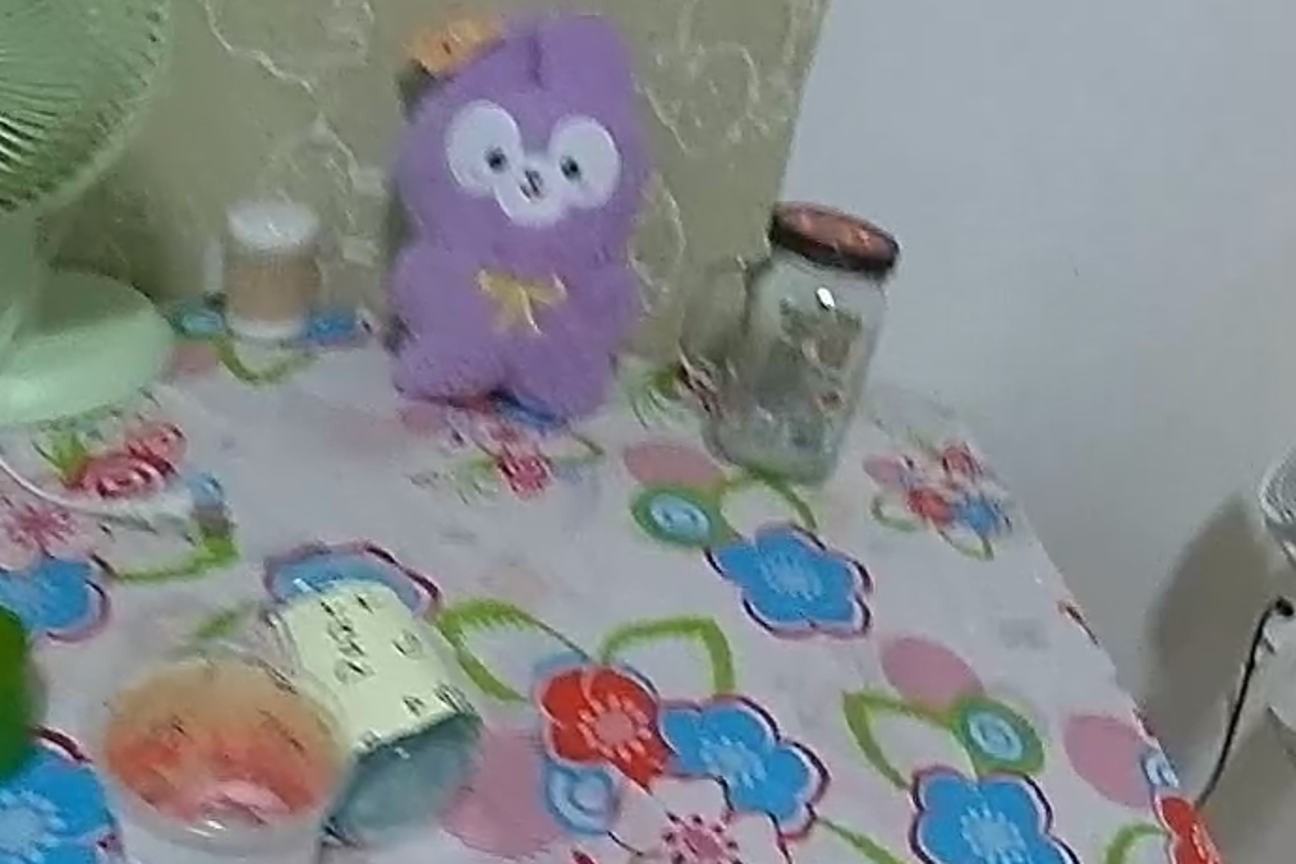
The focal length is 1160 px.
width across the purple plush toy	12.4 cm
the purple plush toy camera distance	58.7 cm
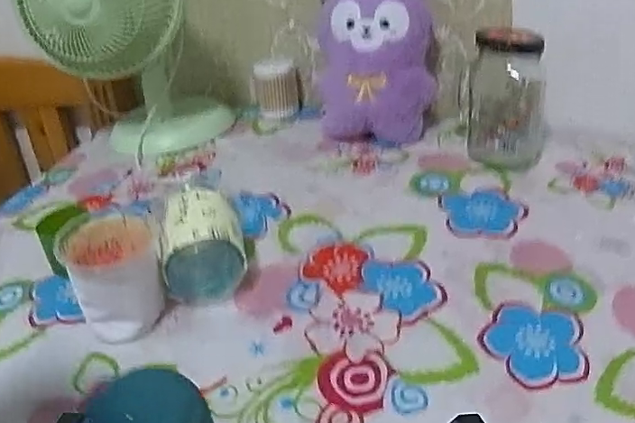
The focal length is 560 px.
width across the cup seen at (105, 251)	6.5 cm
the cup seen at (105, 251) camera distance	38.4 cm
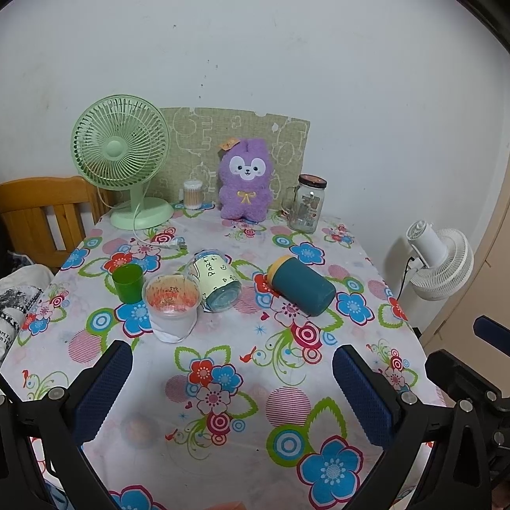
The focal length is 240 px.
the purple plush toy camera distance	55.9 cm
